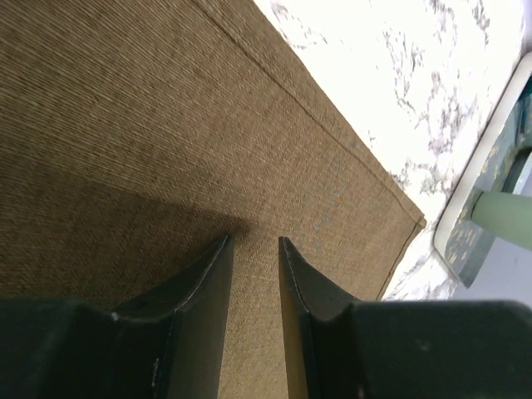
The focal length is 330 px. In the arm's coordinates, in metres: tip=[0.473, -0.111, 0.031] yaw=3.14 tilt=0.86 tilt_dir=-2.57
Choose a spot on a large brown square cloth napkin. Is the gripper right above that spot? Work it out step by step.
Large brown square cloth napkin: at (165, 125)
Where the gripper would land: (240, 236)
Gap right in the image: about -0.030 m
Gap up in the image: about 0.058 m
Image right, in the arm's axes = (cos(yaw), sin(yaw)) = (cos(3.14), sin(3.14)) = (-1.000, 0.002)
Image up, in the arm's axes = (-sin(yaw), cos(yaw)) = (-0.002, -1.000)
Move = gap right * image right + gap up * image up = -0.030 * (-1.000, 0.002) + 0.058 * (-0.002, -1.000) = (0.030, -0.058) m
Goal = tip + move = (0.473, -0.111) + (0.030, -0.058) = (0.503, -0.169) m
Length of the move = sqrt(0.030^2 + (-0.058)^2) = 0.065 m
Lined up (within 0.02 m)? 0.065 >= 0.02, so no
